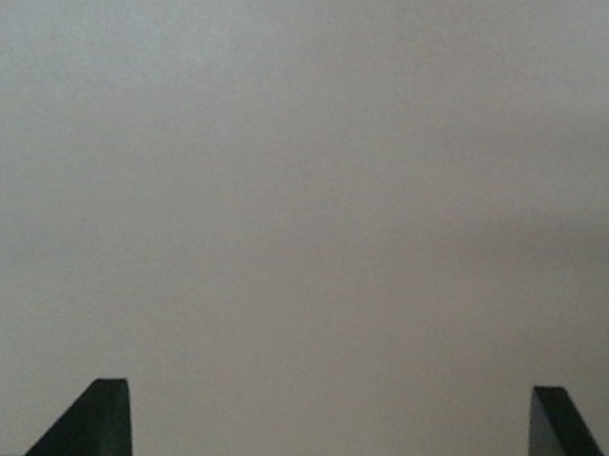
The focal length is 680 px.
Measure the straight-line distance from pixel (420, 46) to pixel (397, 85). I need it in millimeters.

~38 millimeters.

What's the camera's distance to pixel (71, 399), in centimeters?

~67.7 centimeters.

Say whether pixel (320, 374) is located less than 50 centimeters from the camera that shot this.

No.

